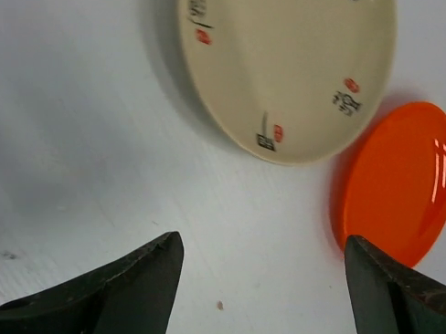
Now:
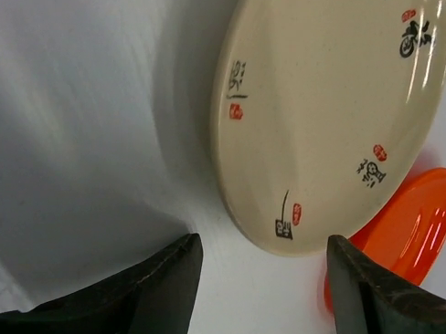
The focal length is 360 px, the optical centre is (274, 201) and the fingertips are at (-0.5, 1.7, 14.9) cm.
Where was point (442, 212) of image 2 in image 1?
[442, 144]
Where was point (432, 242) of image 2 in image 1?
[443, 175]
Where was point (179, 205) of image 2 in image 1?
[169, 120]
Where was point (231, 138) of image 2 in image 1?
[203, 58]
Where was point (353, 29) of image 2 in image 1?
out of view
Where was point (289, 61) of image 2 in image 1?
[242, 0]
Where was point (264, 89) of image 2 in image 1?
[227, 23]
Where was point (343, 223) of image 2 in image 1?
[326, 144]
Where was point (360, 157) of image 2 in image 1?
[332, 89]
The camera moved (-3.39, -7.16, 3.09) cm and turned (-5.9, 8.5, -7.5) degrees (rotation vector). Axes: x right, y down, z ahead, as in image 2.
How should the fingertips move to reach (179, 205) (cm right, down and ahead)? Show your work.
Match in image 1: (169, 120)
Lens distortion: small
Without the rotation = (169, 120) rotated by (5.9, -8.5, 7.5) degrees = (119, 56)
Shift in y = 56 - 205 = -149 px
Pixels from centre = 56 - 201 = -145 px
Depth = (focal length * move down - pixels from centre * move ahead) / shift = (360 * (-7.16) - (-145) * 3.09) / (-149) = (-2577.6 - (-448.05)) / (-149) = -2129.55 / (-149) = 14.3 cm
Right of the camera = (x - centre x) * depth / focal length = (179 - 274) * 14.3 / 360 = -3.8 cm
Down from the camera = (y - centre y) * depth / focal length = (205 - 201) * 14.3 / 360 = 0.2 cm
Offset = (right, down, depth) - fingertips = (-3.8, 0.2, 14.3) - (-0.5, 1.7, 14.9) = (-3.3, -1.5, -0.6) cm
Between the fingers? maybe
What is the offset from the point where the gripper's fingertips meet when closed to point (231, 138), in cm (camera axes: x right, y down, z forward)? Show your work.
Match in image 1: (203, 58)
Lens distortion: small
Without the rotation = (203, 58) rotated by (5.9, -8.5, 7.5) degrees = (164, -6)
Shift in y = -6 - 138 = -144 px
Pixels from centre = -6 - 201 = -207 px
Depth = (focal length * move down - pixels from centre * move ahead) / shift = (360 * (-7.16) - (-207) * 3.09) / (-144) = (-2577.6 - (-639.63)) / (-144) = -1937.97 / (-144) = 13.5 cm
Right of the camera = (x - centre x) * depth / focal length = (231 - 274) * 13.5 / 360 = -1.6 cm
Down from the camera = (y - centre y) * depth / focal length = (138 - 201) * 13.5 / 360 = -2.4 cm
Offset = (right, down, depth) - fingertips = (-1.6, -2.4, 13.5) - (-0.5, 1.7, 14.9) = (-1.1, -4.1, -1.4) cm
Between the fingers? no
